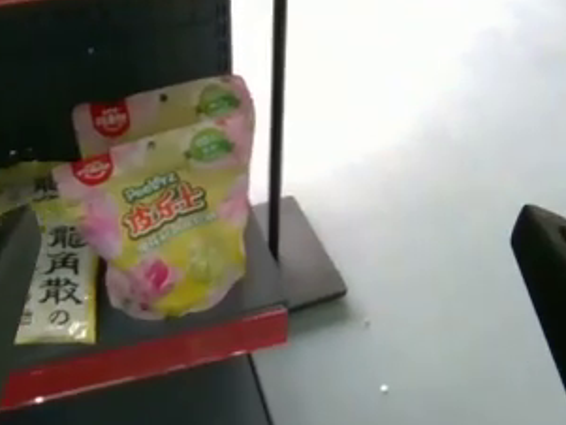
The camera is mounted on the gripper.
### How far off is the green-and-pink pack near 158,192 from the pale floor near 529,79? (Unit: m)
My estimate is 1.56 m.

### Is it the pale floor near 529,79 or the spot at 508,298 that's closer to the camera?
It's the spot at 508,298.

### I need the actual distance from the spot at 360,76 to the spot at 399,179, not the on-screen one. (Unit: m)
Around 0.39 m, point to point.

